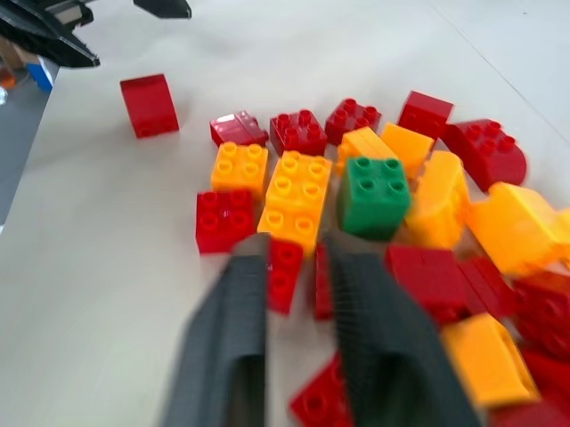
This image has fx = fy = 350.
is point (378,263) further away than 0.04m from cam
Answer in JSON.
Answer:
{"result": true}
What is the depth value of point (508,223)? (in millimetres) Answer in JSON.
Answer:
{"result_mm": 164}
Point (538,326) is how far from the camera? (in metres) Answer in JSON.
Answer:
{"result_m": 0.141}
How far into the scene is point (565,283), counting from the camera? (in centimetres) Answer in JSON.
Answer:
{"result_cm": 14.6}
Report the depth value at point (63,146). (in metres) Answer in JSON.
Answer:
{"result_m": 0.241}
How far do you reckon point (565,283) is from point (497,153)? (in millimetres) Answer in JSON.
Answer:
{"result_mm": 90}
